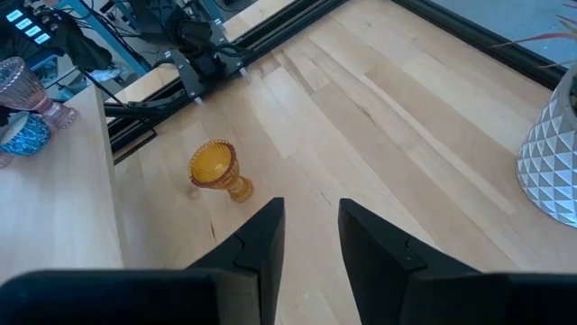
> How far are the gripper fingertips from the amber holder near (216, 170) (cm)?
About 28.5cm.
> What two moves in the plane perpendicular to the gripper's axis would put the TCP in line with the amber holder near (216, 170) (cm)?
10.1cm left and 8.7cm down.
